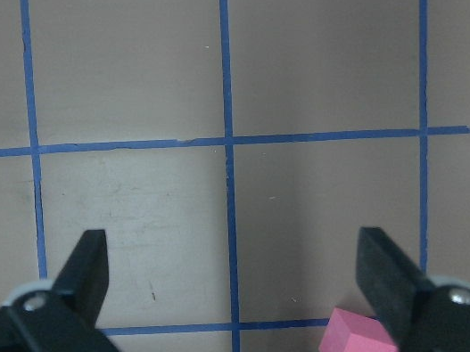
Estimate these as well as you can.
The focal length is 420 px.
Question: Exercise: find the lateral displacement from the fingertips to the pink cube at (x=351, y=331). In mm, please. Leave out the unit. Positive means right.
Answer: +152

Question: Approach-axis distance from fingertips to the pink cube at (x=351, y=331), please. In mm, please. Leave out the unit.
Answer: 271

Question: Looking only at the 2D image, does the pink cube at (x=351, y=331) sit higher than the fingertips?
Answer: no

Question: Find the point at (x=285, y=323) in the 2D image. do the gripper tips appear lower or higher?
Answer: higher

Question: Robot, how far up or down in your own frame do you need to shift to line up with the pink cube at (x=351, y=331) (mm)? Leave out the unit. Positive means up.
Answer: -242

